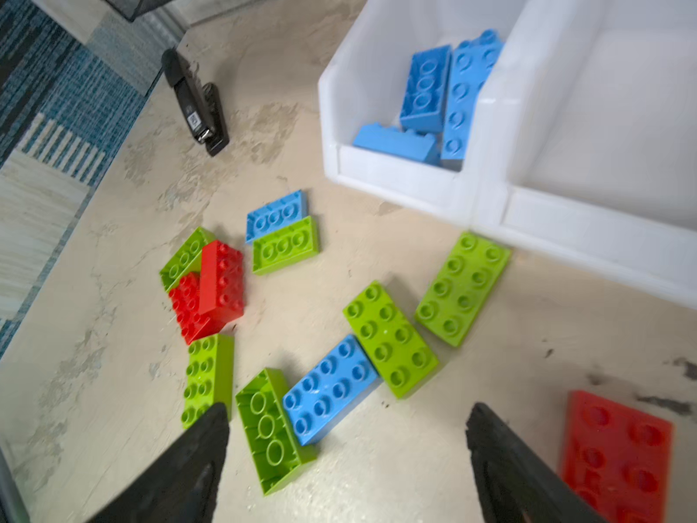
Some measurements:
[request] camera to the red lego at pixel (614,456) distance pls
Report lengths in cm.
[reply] 12.2cm
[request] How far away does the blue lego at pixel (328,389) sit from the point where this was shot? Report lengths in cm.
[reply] 18.7cm
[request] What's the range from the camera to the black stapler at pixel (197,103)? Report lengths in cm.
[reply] 36.2cm
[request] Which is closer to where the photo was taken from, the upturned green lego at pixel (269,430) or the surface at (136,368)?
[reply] The upturned green lego at pixel (269,430)
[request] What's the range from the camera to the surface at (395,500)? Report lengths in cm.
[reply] 16.8cm
